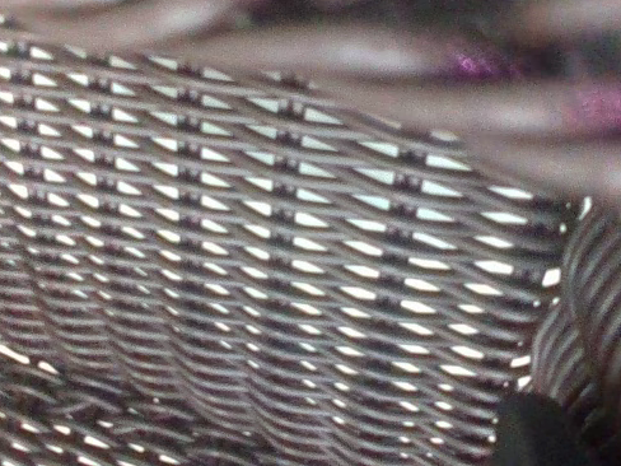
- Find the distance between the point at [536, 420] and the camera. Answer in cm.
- 11.7 cm
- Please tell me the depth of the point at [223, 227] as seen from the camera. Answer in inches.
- 7.7 in
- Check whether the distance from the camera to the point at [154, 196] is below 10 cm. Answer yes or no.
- no
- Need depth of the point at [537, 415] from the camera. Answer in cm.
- 11.9 cm
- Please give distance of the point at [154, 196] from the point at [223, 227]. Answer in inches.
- 0.8 in
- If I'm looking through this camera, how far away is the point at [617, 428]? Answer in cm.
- 12.1 cm
